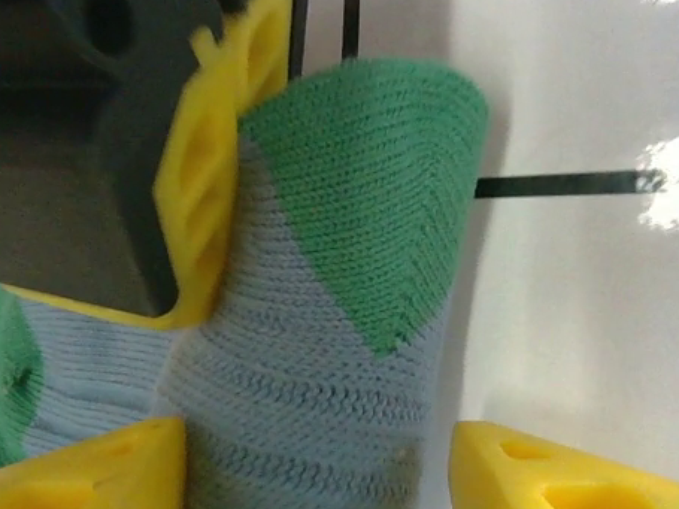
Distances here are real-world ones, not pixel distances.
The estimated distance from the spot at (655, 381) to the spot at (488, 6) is 7.3 cm.
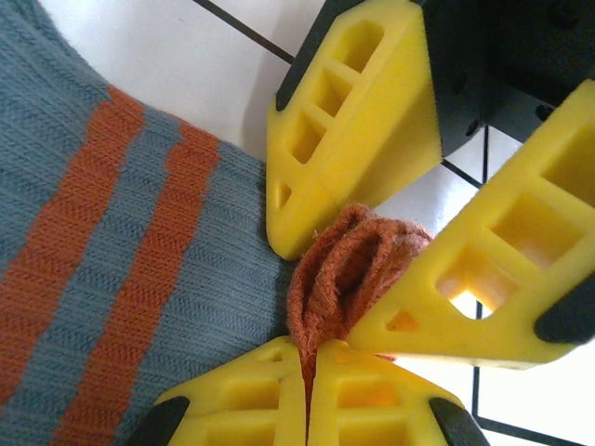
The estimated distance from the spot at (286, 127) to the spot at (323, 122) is 1.1 cm.
